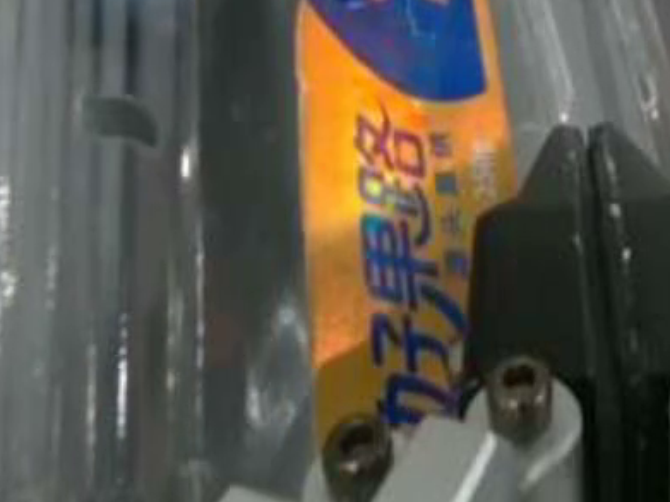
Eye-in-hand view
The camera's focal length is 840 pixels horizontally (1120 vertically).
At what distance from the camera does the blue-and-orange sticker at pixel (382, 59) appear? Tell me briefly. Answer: Looks like 13.2 centimetres.
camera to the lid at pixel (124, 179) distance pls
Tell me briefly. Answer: Somewhere near 13.1 centimetres.
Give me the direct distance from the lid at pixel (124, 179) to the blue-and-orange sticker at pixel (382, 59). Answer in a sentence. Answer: They're about 4.0 centimetres apart.
